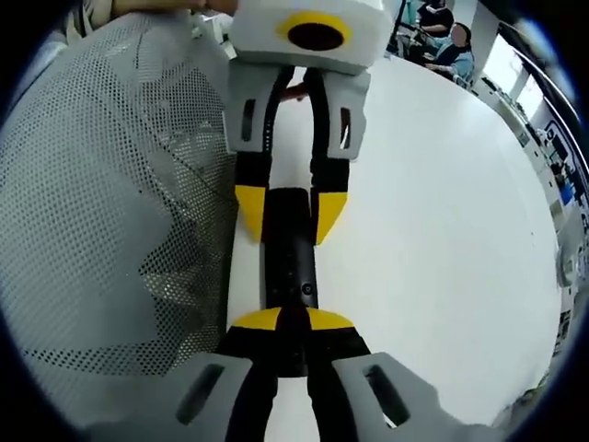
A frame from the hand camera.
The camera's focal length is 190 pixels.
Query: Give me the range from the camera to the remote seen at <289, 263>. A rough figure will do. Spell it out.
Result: five inches
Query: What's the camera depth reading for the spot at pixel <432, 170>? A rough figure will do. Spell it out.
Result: eight inches
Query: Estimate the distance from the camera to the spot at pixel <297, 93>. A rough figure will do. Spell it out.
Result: five inches
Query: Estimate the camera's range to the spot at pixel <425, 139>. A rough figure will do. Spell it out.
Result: nine inches
